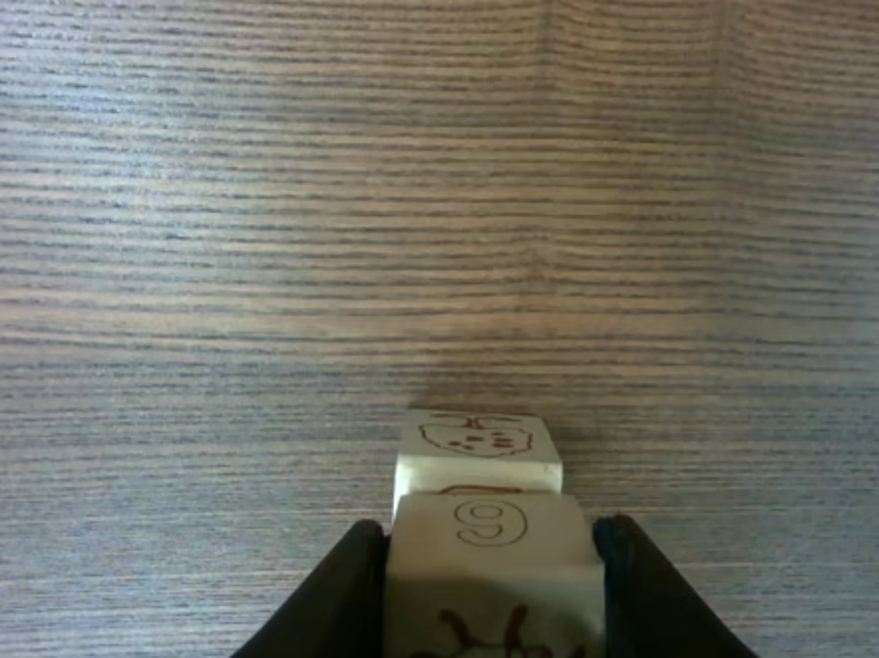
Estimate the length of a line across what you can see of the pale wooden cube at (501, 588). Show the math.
Real span ≈ 2.7 cm
Edge pixels: (386, 588), (603, 588)
Apparent span = 603 - 386 = 217 px
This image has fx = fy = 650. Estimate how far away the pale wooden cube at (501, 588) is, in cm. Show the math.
Distance = focal length × real span / apparent span = 650 × 2.7 / 217 = 8.1 cm
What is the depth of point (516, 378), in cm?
14.4
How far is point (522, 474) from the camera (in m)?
0.113
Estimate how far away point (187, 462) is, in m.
0.143
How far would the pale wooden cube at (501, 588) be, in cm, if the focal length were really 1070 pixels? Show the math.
Distance = focal length × real span / apparent span = 1070 × 2.7 / 217 = 13.3 cm
